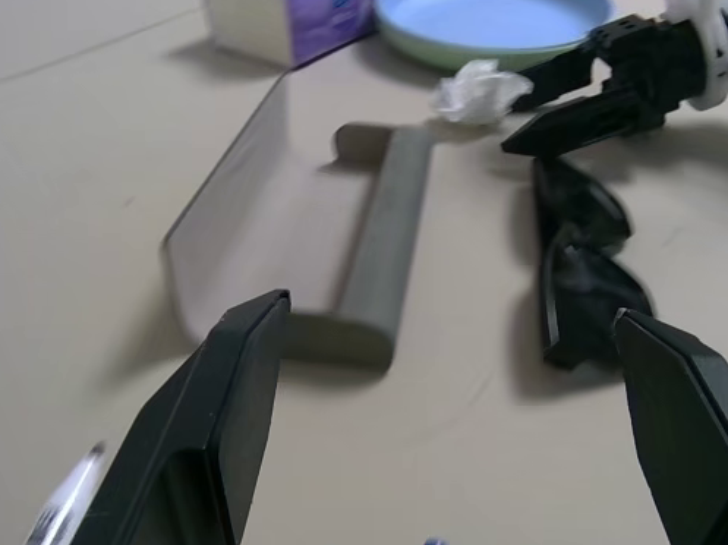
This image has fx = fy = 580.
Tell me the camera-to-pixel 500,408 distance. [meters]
About 0.217 meters
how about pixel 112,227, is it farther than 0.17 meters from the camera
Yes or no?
Yes
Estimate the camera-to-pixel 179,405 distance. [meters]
About 0.087 meters
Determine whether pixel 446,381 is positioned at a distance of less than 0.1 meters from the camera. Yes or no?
No
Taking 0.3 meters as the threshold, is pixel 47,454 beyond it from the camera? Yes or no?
No
